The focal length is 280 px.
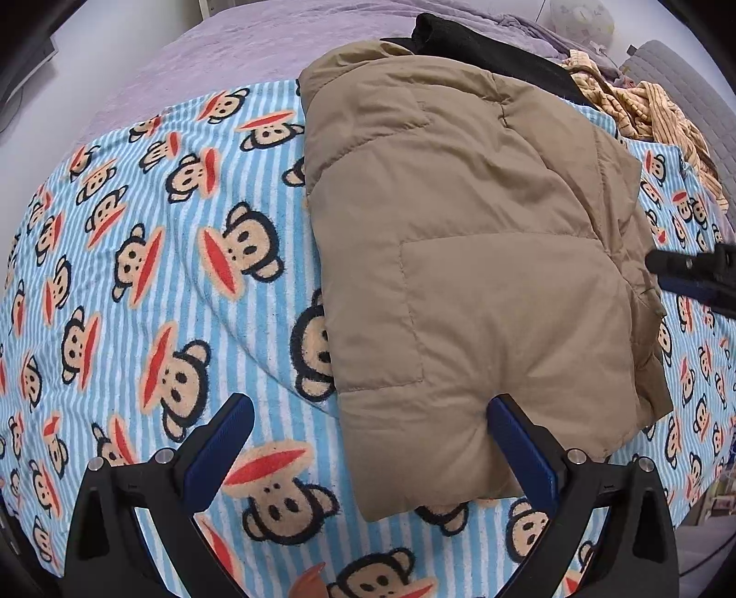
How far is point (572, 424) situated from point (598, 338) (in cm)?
4.4

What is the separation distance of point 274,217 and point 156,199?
5.93 inches

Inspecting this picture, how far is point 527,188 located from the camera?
0.403ft

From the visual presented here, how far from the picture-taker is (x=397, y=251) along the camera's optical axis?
0.121m

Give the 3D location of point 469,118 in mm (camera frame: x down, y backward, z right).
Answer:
(-112, -127, 57)

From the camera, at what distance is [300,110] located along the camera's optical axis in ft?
0.921

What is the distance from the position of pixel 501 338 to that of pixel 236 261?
0.200m

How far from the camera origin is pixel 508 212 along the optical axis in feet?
0.391

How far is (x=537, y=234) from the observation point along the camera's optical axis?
0.387 ft

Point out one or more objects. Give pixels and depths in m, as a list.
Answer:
- monkey blanket [152, 257]: 0.205 m

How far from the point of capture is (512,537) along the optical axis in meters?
0.159

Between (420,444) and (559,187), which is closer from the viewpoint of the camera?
(420,444)

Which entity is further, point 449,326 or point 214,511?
point 214,511

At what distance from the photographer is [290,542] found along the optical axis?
149 mm

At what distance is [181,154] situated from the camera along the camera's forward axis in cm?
24.5

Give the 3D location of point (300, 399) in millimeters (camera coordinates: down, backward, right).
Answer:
(60, -187, -48)

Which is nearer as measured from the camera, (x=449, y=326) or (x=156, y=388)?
(x=449, y=326)

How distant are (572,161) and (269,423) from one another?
0.273 metres
